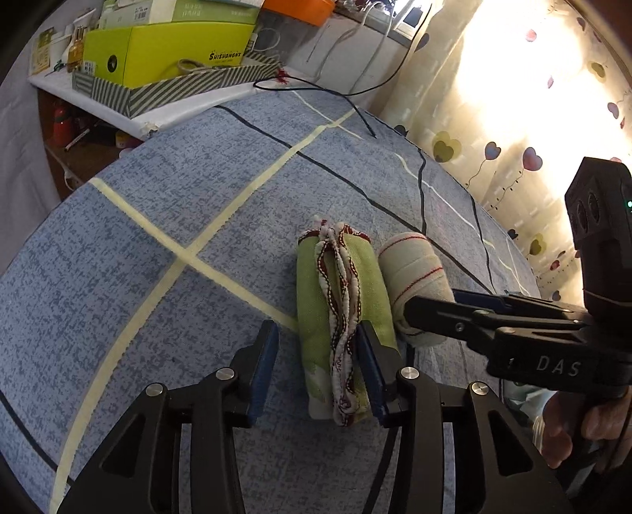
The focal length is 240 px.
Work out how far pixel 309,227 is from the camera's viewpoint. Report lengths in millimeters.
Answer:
180 mm
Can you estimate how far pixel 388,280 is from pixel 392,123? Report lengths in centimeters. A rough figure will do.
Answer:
42 cm
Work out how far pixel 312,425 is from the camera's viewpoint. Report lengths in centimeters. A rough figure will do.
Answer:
11 cm
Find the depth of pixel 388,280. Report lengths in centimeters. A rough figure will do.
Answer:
16 cm
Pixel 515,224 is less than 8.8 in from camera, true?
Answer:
no
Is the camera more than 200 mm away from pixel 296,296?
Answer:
no
